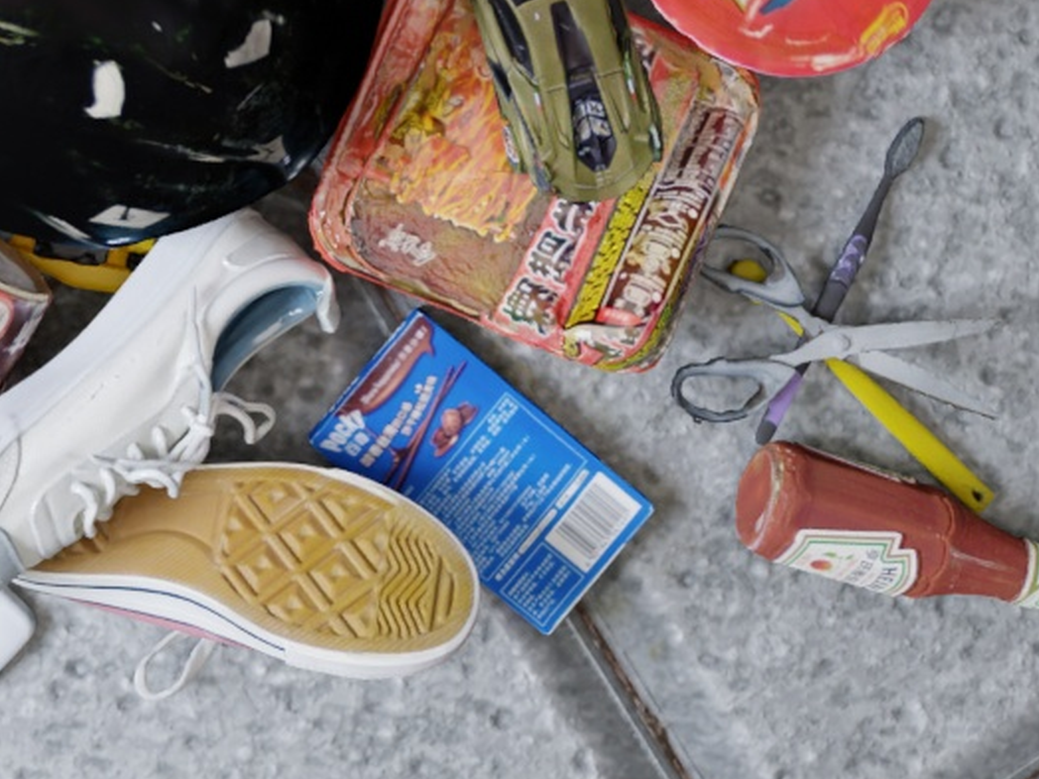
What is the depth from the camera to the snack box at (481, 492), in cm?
90.4
